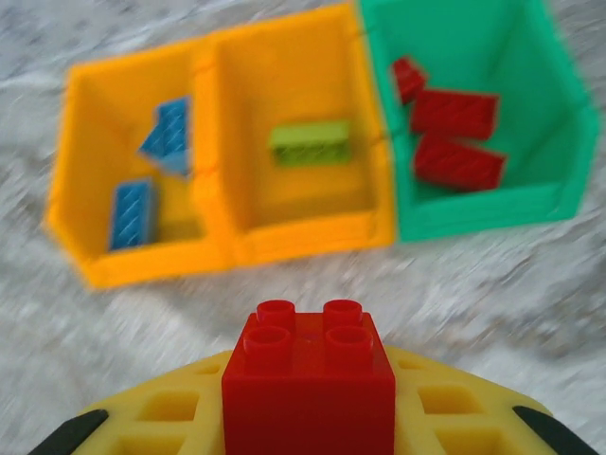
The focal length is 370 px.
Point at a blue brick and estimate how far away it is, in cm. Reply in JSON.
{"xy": [133, 218], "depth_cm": 31.0}
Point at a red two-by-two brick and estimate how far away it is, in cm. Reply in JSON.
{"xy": [308, 384], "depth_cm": 6.0}
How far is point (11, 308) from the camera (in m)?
0.33
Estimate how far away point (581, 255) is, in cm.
26.5
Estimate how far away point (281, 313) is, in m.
0.08
